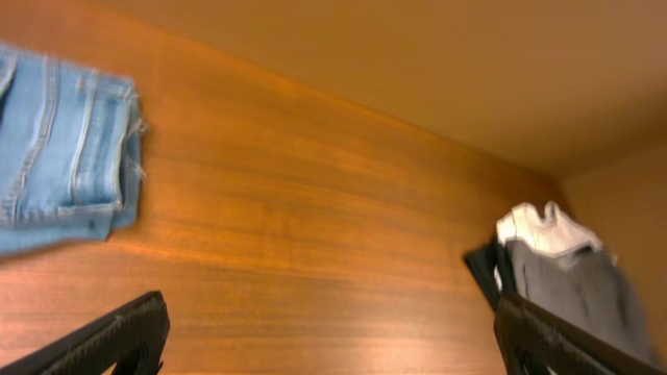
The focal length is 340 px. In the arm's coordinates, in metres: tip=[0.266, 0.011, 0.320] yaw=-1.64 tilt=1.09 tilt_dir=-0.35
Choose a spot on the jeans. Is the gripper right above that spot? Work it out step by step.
Jeans: at (70, 116)
Spot straight below the gripper: (181, 374)
Offset right in the picture: about -0.175 m
Offset up in the picture: about 0.233 m
Picture right, in the arm's axes = (cos(yaw), sin(yaw)) = (cos(-1.64), sin(-1.64)) = (-0.069, -0.998)
Picture up, in the arm's axes = (-sin(yaw), cos(yaw)) = (0.998, -0.069)
Move = offset right * picture right + offset up * picture up = -0.175 * (-0.069, -0.998) + 0.233 * (0.998, -0.069) = (0.245, 0.159) m
New position = tip + move = (0.266, 0.011) + (0.245, 0.159) = (0.511, 0.170) m
Distance to move = sqrt(0.245^2 + 0.159^2) = 0.292 m
Lined up (within 0.02 m)? 0.292 >= 0.02, so no
